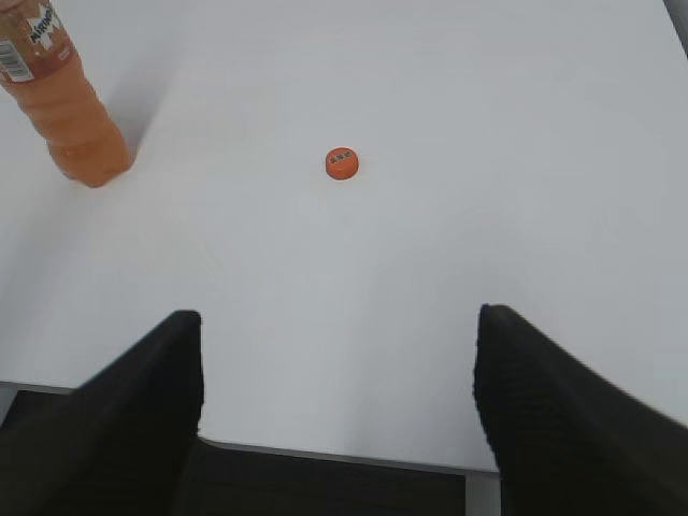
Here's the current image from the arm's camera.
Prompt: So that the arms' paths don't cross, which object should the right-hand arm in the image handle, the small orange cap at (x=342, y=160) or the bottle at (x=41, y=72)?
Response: The small orange cap.

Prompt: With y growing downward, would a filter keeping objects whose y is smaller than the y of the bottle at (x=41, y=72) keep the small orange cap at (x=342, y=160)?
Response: No.

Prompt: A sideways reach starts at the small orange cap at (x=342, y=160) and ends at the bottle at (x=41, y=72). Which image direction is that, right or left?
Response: Left.

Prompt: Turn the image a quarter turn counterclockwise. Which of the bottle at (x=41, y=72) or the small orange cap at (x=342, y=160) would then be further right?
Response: The small orange cap.

